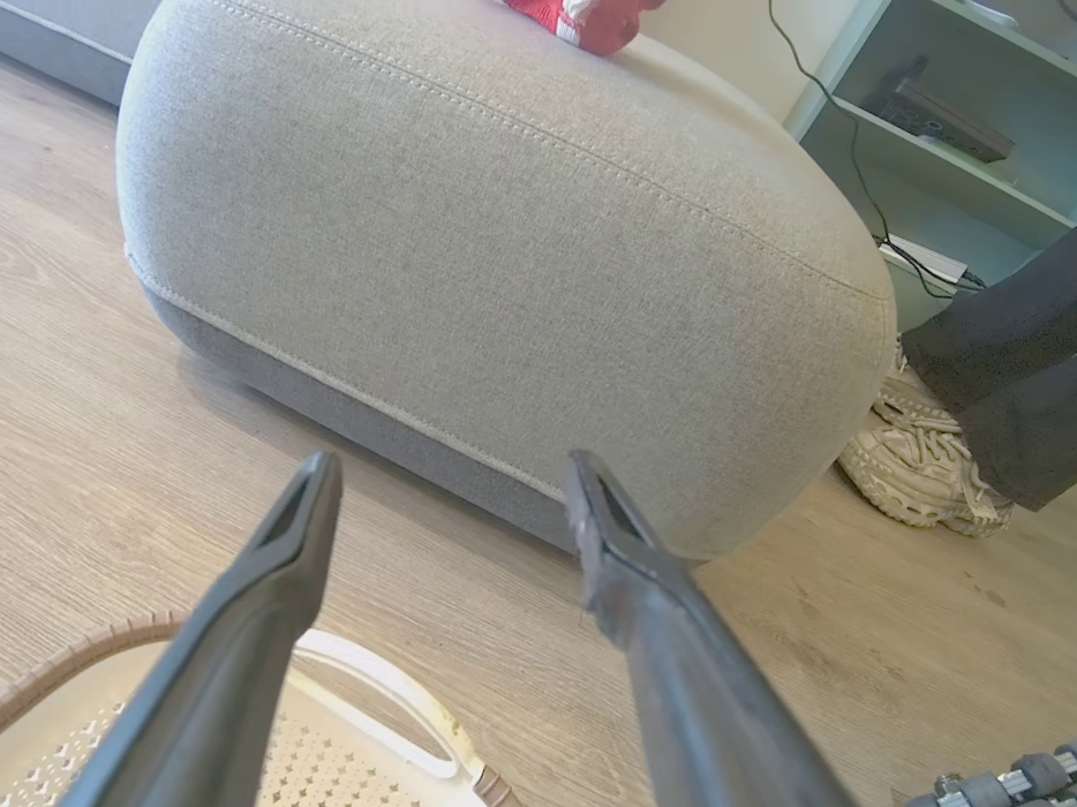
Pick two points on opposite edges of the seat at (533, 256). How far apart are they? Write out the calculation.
Actual size ≈ 53.3 cm
Opposite edges: (137, 52), (855, 423)
Size in the image = √((855 - 137)² + (423 - 52)²) = 808 px
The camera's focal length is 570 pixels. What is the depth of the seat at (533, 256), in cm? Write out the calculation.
Distance from the camera = focal length · actual size / size in the image = 570 · 53.3 / 808 = 37.6 cm
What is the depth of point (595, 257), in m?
0.335
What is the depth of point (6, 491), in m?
0.413
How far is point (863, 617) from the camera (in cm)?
62.6
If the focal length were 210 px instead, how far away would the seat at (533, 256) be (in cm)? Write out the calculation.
Distance from the camera = focal length · actual size / size in the image = 210 · 53.3 / 808 = 13.9 cm
